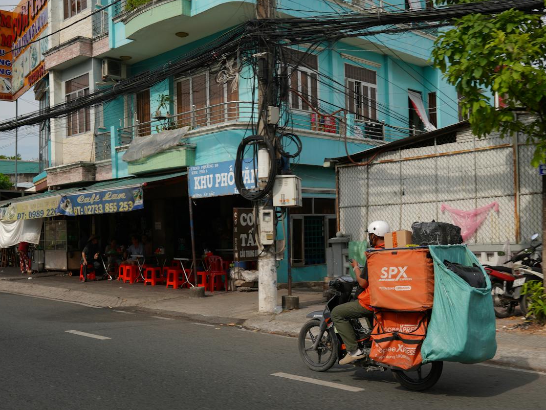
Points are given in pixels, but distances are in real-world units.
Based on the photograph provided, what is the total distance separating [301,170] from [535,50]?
9.89m

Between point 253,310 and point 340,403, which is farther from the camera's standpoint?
point 253,310

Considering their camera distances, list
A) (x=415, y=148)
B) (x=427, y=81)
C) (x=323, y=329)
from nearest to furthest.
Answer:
1. (x=323, y=329)
2. (x=415, y=148)
3. (x=427, y=81)

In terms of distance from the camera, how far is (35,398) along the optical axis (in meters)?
6.12

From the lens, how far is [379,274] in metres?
6.08

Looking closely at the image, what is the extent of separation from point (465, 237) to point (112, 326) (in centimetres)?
691

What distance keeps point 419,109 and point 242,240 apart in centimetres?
1004

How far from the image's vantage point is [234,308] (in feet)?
43.0

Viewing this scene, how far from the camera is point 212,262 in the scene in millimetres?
16855

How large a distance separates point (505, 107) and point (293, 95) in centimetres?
849

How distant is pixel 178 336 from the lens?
10084 millimetres

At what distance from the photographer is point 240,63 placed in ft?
41.5

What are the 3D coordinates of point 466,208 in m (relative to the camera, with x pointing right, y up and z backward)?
(3.88, -0.06, -12.28)

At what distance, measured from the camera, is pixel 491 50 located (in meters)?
8.36

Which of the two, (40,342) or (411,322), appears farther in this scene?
(40,342)

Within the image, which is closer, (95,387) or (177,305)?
(95,387)

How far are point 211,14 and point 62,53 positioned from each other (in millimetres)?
8194

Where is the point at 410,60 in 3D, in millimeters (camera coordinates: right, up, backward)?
(4576, 4806, -20603)

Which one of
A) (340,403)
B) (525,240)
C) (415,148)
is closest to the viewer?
(340,403)

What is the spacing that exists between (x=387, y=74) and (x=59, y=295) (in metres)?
11.9

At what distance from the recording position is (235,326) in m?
11.4

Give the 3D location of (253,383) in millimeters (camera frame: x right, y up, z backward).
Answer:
(-200, -1872, -6553)

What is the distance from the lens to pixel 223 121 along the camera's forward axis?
16746mm
